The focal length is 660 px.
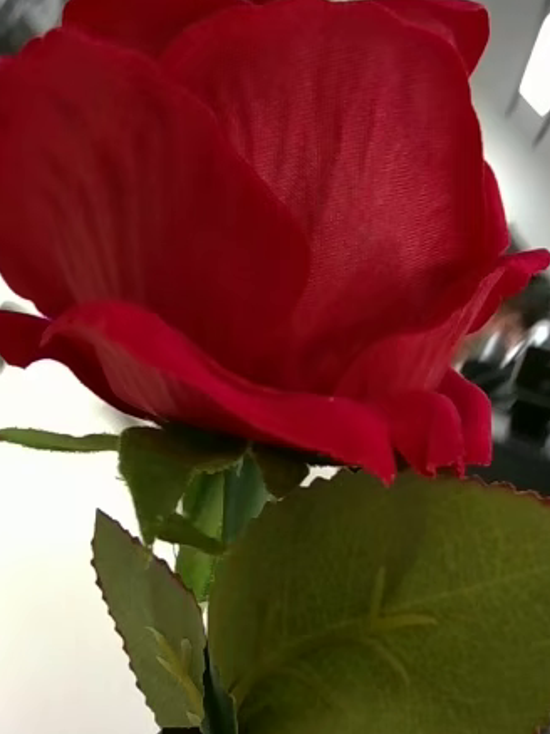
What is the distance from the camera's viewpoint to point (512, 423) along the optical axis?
436mm

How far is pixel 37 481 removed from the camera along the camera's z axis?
0.593 meters

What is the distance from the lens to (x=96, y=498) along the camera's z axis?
0.653 meters

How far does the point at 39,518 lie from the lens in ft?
1.835

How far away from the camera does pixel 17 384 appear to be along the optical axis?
2.234 feet

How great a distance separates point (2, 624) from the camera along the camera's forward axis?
0.445 meters

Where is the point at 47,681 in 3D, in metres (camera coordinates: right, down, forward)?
(-0.162, 0.225, 0.443)

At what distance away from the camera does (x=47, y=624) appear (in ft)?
1.575

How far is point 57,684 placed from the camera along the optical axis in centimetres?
44.7

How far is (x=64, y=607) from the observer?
1.666ft

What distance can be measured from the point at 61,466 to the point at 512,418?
16.76 inches

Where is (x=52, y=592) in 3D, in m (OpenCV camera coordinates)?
(-0.180, 0.183, 0.509)

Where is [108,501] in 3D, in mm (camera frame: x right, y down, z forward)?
(-173, 140, 665)
